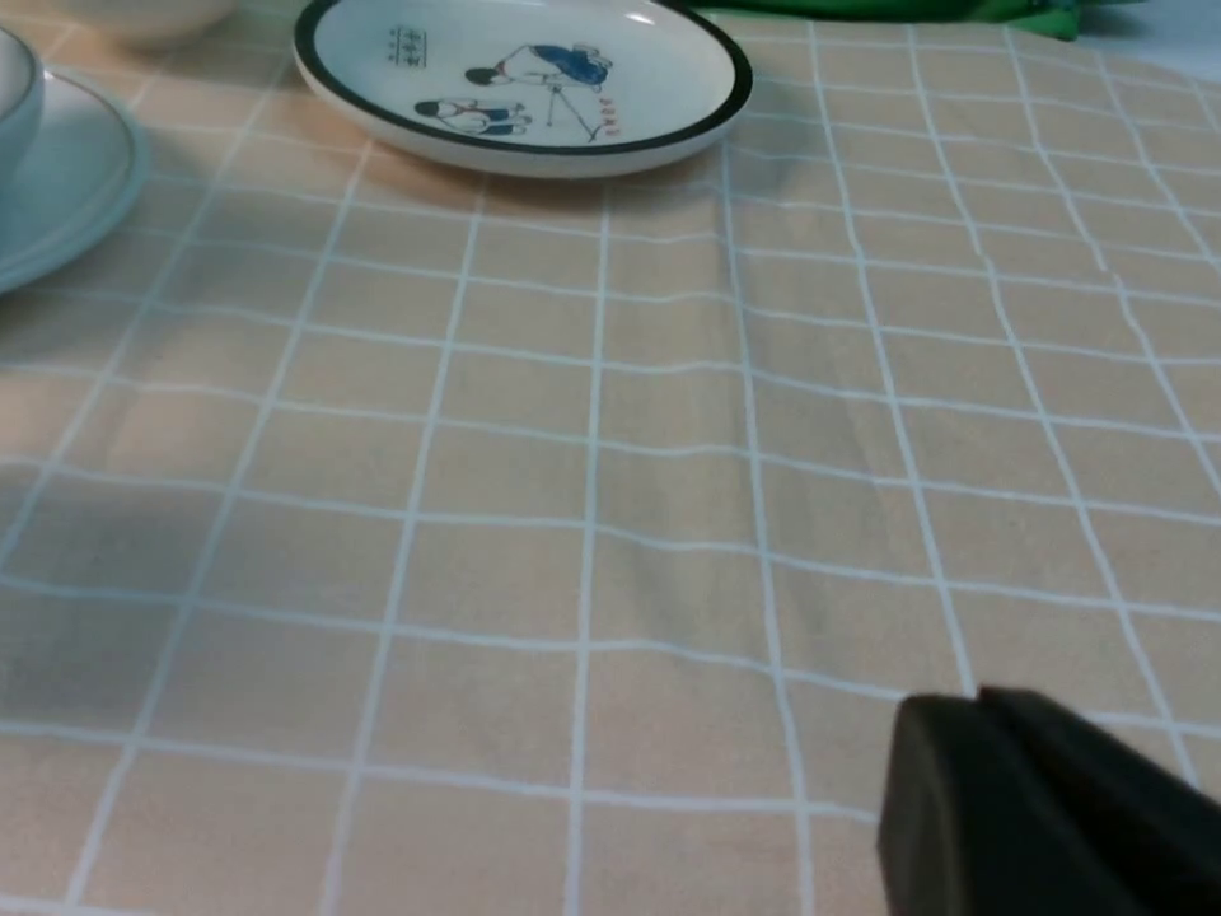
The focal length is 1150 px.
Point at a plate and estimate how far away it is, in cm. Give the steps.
Location: (514, 87)
Edges: (313, 89), (749, 89)
Apparent size = 749 - 313 = 436 px
Actual size ~ 17.4 cm
Distance = focal length * actual size / apparent size = 1150 * 17.4 / 436 = 45.9 cm
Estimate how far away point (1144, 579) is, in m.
0.317
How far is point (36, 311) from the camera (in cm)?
35.7
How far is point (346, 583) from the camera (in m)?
0.289
